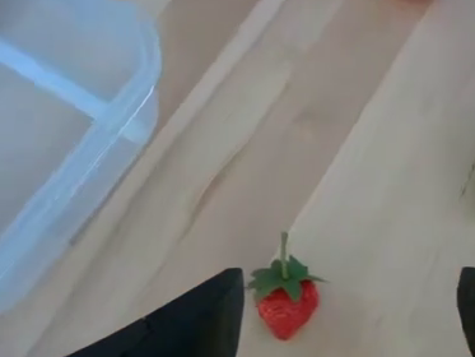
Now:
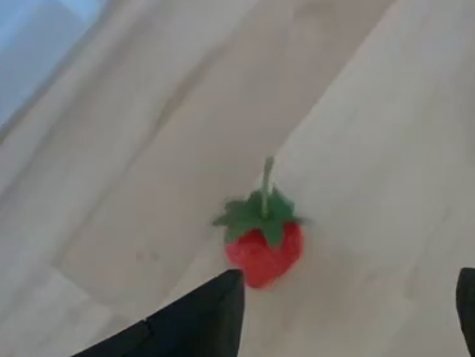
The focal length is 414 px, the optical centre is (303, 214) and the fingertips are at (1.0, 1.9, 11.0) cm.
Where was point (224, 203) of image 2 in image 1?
[252, 272]
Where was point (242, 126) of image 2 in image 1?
[261, 210]
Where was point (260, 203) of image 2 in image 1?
[280, 267]
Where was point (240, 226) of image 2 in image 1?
[266, 288]
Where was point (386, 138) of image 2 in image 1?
[378, 205]
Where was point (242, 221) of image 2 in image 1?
[267, 283]
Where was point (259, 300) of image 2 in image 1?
[285, 349]
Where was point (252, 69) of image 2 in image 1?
[266, 164]
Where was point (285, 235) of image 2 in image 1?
[303, 290]
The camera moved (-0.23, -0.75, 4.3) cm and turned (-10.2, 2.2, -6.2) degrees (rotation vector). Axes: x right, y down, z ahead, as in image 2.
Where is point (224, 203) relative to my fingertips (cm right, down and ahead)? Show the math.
Match in image 1: (252, 272)
Lens distortion: small
Without the rotation = (252, 272) rotated by (10.2, -2.2, 6.2) degrees = (234, 191)
Shift in y = 191 − 203 = -12 px
Pixels from centre = 191 − 214 = -23 px
Depth = (focal length × move down − pixels from centre × move ahead) ÷ shift = (414 × (-0.75) − (-23) × 4.3) ÷ (-12) = (-310.5 − (-98.9)) ÷ (-12) = -211.6 ÷ (-12) = 17.6 cm
Right of the camera = (x − centre x) × depth ÷ focal length = (224 − 303) × 17.6 ÷ 414 = -3.4 cm
Down from the camera = (y − centre y) × depth ÷ focal length = (203 − 214) × 17.6 ÷ 414 = -0.5 cm
From the fingertips = (right, down, depth) − fingertips = (-3.4, -0.5, 17.6) − (1.0, 1.9, 11.0) = (-4.4, -2.4, 6.6) cm
Between the fingers? no
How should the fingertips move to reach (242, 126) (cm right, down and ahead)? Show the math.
Match in image 1: (261, 210)
Lens distortion: small
Without the rotation = (261, 210) rotated by (10.2, -2.2, 6.2) degrees = (249, 130)
Shift in x = 249 − 242 = 7 px, too small to triangulate
Depth ≈ 18.1 cm
Right of the camera = (x − centre x) × depth ÷ focal length = (242 − 303) × 18.1 ÷ 414 = -2.7 cm
Down from the camera = (y − centre y) × depth ÷ focal length = (126 − 214) × 18.1 ÷ 414 = -3.8 cm
From the fingertips = (right, down, depth) − fingertips = (-2.7, -3.8, 18.1) − (1.0, 1.9, 11.0) = (-3.7, -5.7, 7.1) cm
Between the fingers? no
